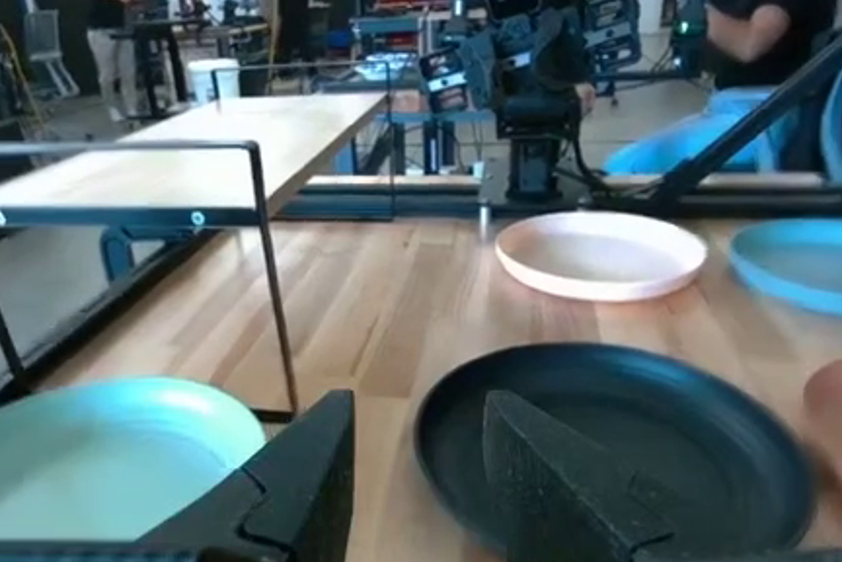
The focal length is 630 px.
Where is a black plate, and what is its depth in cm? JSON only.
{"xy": [685, 430], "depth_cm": 36.5}
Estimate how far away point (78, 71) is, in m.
4.86
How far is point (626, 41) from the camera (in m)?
0.52
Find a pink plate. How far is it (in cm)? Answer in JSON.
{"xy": [603, 256], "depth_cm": 61.3}
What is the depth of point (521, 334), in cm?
49.2
